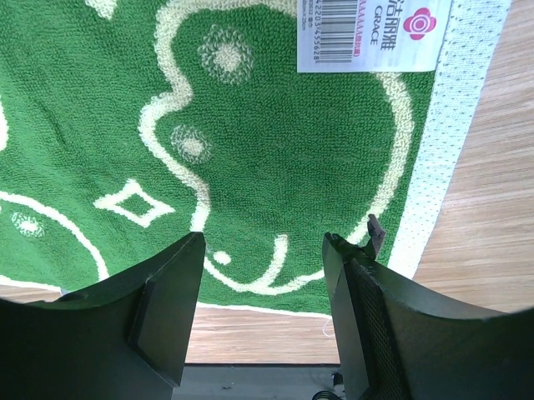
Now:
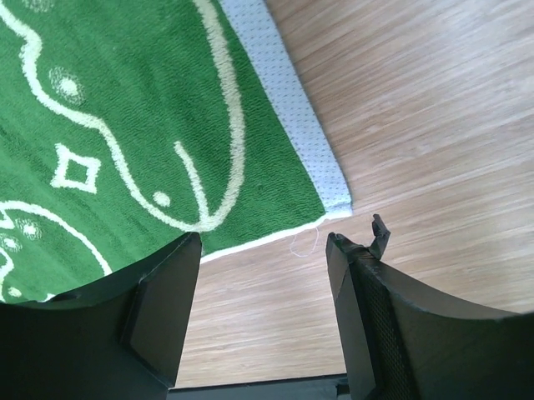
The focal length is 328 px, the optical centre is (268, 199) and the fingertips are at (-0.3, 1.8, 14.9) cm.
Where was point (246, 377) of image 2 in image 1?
[233, 358]
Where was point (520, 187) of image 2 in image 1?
out of view
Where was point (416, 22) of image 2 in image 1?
out of view
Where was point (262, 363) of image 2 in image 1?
[256, 347]
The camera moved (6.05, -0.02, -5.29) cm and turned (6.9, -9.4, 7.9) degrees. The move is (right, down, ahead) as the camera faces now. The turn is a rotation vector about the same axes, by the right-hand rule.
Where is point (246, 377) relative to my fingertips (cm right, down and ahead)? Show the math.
Match in image 1: (233, 358)
Lens distortion: small
Corrected for the turn = (233, 358) rotated by (-6.9, 9.4, -7.9) degrees = (313, 410)
Disparity in x = 313 - 246 = 67 px
Pixels from centre = 313 - 268 = 45 px
Depth = (focal length * move right - pixels from centre * move ahead) / disparity = (328 * 6.05 - 45 * (-5.29)) / 67 = (1984.4 - (-238.05)) / 67 = 2222.45 / 67 = 33.2 cm
Right of the camera = (x - centre x) * depth / focal length = (246 - 268) * 33.2 / 328 = -2.2 cm
Down from the camera = (y - centre y) * depth / focal length = (377 - 199) * 33.2 / 328 = 18.0 cm
From the fingertips = (right, down, depth) - fingertips = (-2.2, 18.0, 33.2) - (-0.3, 1.8, 14.9) = (-1.9, 16.2, 18.3) cm
Between the fingers? no
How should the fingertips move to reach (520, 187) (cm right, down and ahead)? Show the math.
Match in image 1: out of view, so can't triangulate
Depth by eye: about 16.1 cm
Right of the camera: about 12.6 cm
Down from the camera: about -0.6 cm
From the fingertips = (right, down, depth) - fingertips = (12.6, -0.6, 16.1) - (-0.3, 1.8, 14.9) = (12.9, -2.4, 1.2) cm
Between the fingers? no
